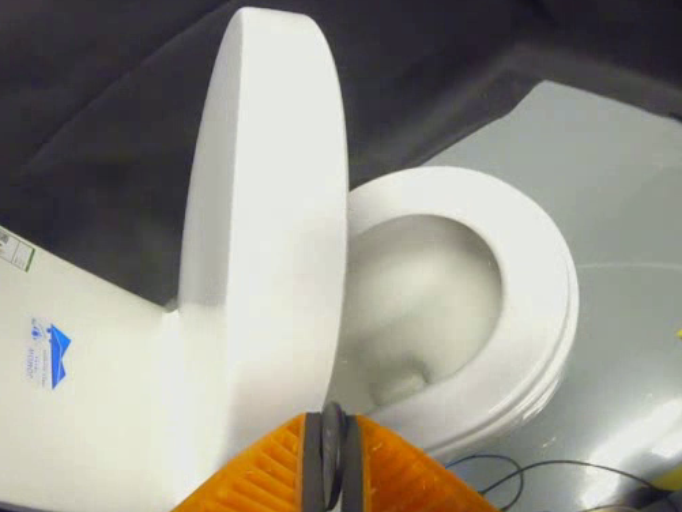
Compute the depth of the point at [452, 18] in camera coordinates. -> 873 millimeters
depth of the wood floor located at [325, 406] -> No wood floor in view
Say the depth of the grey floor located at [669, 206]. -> 698 millimeters
